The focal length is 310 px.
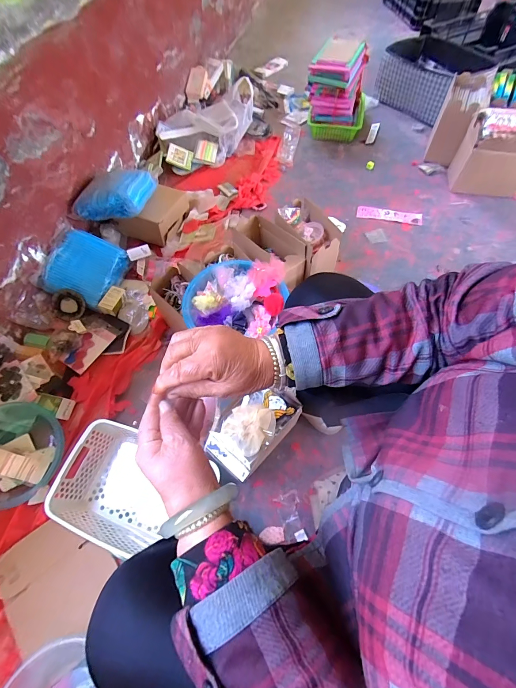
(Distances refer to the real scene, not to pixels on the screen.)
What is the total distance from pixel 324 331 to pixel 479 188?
1.34 m

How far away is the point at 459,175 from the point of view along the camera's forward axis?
3.850 feet

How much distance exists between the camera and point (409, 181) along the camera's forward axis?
50.72 inches

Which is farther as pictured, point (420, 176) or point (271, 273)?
point (420, 176)

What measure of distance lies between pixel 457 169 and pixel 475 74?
15.73 inches

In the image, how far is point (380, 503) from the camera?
232mm

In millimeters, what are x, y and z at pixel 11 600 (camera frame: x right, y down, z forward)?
(-503, 523, 626)

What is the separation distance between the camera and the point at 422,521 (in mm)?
198

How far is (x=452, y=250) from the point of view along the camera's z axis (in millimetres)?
1058

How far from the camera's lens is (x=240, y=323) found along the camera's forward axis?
0.67m

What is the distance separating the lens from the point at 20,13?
737 millimetres

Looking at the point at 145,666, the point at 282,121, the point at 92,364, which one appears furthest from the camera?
the point at 282,121

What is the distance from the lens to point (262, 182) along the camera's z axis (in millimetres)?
1308

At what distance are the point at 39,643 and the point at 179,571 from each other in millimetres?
623

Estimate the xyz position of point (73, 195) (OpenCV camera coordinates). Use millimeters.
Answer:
(-603, -486, 1008)

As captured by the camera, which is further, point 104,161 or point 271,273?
point 104,161

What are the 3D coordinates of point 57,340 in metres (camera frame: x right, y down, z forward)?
(-0.573, -0.009, 0.879)

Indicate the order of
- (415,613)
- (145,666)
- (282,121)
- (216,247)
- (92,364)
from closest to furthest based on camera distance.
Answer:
(415,613) → (145,666) → (92,364) → (216,247) → (282,121)

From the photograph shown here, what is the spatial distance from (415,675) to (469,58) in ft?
8.27

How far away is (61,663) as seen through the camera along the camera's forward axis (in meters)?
0.56

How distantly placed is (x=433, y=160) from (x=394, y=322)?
139.2cm

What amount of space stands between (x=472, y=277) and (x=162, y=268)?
36.39 inches

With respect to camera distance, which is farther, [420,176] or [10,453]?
[420,176]
